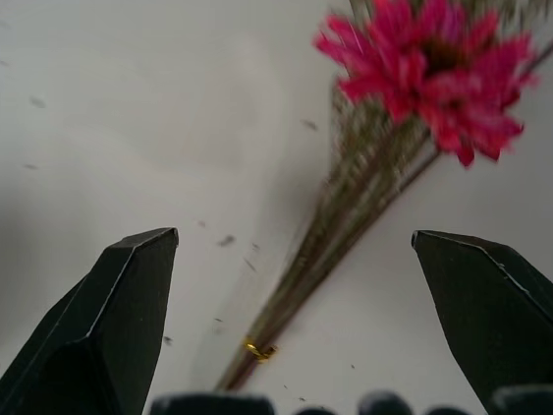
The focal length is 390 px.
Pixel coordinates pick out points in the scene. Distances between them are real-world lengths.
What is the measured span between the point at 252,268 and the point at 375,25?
0.11 m

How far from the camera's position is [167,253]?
0.317 ft

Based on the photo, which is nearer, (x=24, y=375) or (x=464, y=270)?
(x=24, y=375)

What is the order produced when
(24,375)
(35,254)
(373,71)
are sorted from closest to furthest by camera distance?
(24,375)
(373,71)
(35,254)

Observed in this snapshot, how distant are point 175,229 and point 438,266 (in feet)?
0.22

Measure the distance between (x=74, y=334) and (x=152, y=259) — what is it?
0.091 feet

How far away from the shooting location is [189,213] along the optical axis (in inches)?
6.78

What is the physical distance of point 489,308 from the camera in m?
0.08

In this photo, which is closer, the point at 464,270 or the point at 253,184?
the point at 464,270

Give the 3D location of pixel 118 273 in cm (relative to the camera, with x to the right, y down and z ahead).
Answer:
(-2.8, 1.2, 6.9)

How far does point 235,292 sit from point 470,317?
0.11 meters

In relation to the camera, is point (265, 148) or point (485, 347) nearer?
point (485, 347)

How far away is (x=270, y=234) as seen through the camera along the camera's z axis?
0.17 m

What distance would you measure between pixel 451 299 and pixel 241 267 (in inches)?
3.93

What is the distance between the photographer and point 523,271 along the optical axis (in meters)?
0.07

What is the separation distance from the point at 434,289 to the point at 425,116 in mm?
51

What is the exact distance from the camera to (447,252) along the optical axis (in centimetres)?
9.0

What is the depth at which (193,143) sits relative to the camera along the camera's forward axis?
0.567 feet

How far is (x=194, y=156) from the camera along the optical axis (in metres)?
0.17

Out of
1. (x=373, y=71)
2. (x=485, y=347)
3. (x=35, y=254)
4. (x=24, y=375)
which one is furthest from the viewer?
(x=35, y=254)

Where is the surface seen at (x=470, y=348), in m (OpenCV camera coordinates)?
(0.040, 0.030, 0.082)

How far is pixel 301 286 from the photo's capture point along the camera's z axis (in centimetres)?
17.2

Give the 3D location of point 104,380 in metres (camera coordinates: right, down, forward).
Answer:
(-0.028, 0.028, 0.061)
